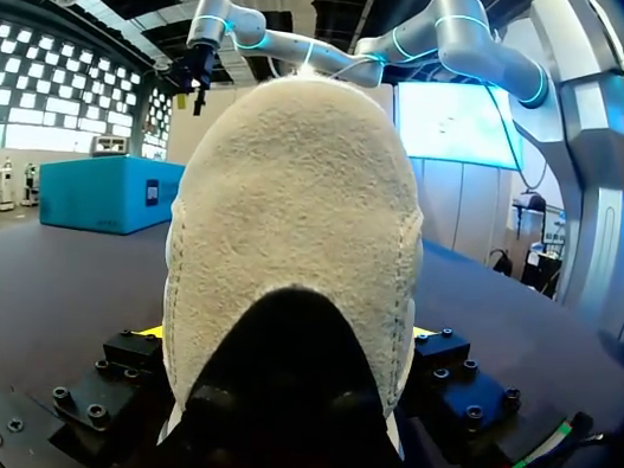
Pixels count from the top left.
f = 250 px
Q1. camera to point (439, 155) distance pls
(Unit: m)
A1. 1.67

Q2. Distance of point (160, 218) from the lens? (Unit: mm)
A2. 486

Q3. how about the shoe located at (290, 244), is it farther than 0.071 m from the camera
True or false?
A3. false

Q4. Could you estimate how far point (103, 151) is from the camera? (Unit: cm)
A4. 243

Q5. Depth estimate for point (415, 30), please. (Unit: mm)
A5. 400

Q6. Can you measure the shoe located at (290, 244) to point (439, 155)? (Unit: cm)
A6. 199

